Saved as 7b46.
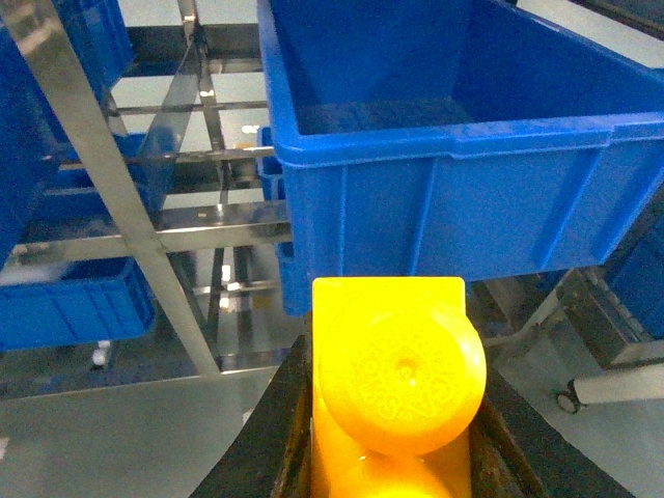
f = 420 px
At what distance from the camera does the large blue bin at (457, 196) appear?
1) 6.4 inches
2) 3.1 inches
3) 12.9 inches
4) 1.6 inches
3) 12.9 inches

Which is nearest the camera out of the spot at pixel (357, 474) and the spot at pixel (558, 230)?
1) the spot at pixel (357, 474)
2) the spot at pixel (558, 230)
1) the spot at pixel (357, 474)

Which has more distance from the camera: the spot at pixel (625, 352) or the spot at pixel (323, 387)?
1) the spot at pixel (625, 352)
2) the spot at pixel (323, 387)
1) the spot at pixel (625, 352)

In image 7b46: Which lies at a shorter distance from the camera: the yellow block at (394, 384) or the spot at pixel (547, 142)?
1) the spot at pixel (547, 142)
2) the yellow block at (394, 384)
2) the yellow block at (394, 384)

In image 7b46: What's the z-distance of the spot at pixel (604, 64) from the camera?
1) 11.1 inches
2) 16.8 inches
2) 16.8 inches

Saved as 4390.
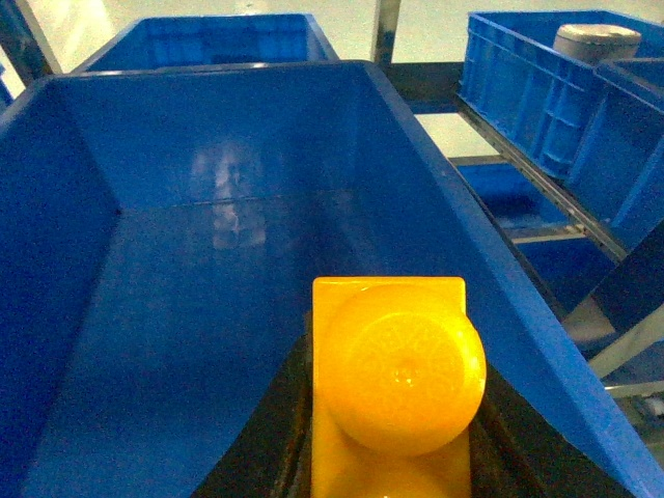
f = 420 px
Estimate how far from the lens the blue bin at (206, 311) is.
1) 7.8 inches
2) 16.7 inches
2) 16.7 inches

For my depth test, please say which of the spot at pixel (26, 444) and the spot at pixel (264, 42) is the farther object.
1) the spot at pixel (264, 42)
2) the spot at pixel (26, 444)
1) the spot at pixel (264, 42)

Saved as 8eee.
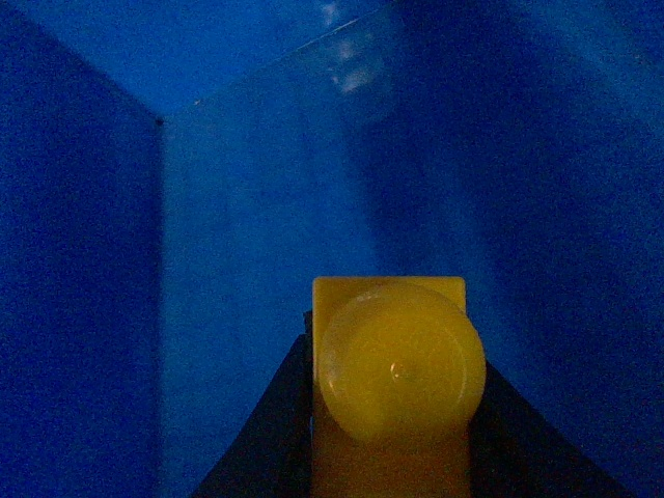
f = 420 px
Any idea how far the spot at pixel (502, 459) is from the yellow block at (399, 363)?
1.0 inches

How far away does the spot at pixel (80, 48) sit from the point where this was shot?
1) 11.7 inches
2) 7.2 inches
1) 11.7 inches

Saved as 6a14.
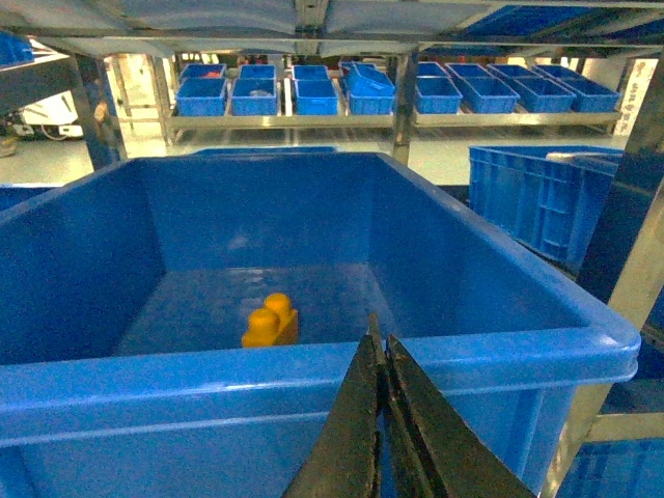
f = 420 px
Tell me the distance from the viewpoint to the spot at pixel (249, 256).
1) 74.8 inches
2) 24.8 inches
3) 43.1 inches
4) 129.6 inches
2) 24.8 inches

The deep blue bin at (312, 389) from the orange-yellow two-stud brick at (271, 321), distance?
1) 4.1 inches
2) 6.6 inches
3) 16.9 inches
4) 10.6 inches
4) 10.6 inches

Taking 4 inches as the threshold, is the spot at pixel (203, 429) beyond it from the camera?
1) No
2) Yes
2) Yes

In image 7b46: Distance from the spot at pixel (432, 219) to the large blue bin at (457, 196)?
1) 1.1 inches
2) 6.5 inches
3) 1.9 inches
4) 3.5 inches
1) 1.1 inches

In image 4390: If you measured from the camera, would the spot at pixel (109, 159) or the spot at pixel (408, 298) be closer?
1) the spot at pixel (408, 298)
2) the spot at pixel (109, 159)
1) the spot at pixel (408, 298)

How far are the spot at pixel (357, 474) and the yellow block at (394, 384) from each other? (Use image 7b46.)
0.7 inches

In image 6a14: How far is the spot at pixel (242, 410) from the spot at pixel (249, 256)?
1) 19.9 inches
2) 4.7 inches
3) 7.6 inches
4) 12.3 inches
1) 19.9 inches

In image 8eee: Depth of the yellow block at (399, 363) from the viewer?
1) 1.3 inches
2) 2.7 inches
2) 2.7 inches

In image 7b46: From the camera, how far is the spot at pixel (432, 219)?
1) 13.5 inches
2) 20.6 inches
1) 13.5 inches

